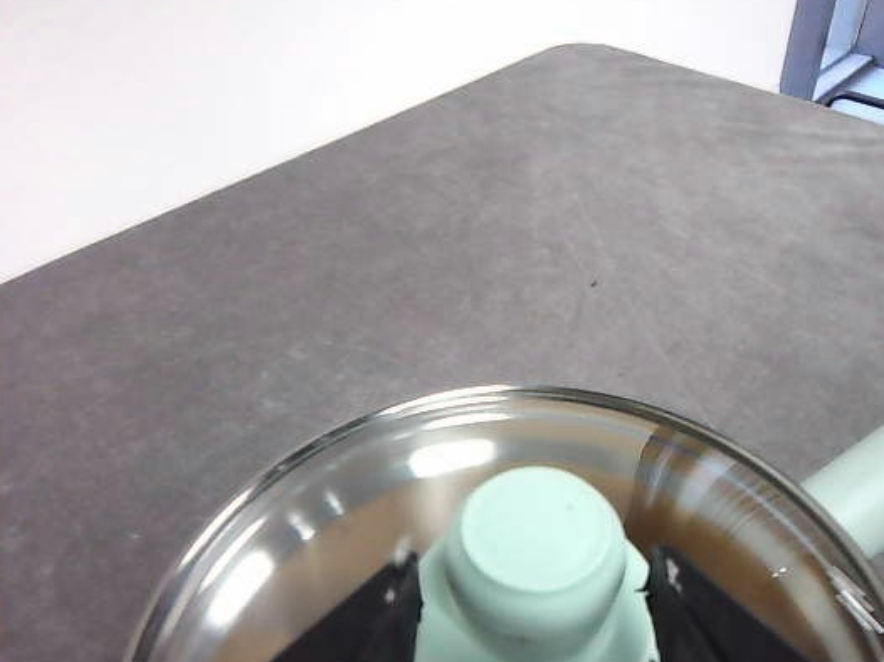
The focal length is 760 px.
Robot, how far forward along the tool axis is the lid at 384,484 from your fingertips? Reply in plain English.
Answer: About 7.5 cm, forward only.
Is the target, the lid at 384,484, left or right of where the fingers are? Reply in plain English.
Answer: Left, no doubt.
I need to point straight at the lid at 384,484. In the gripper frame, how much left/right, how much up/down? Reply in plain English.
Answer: Shift 4.1 cm left and 2.3 cm down.
